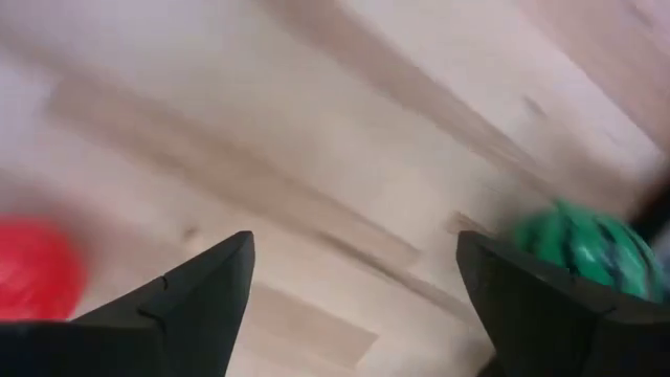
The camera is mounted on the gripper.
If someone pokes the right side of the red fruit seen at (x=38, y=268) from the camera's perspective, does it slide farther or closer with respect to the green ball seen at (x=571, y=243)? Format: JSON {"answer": "farther"}
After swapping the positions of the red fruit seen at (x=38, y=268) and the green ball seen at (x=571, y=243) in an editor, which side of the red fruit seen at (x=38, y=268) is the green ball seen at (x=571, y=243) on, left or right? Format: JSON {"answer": "left"}
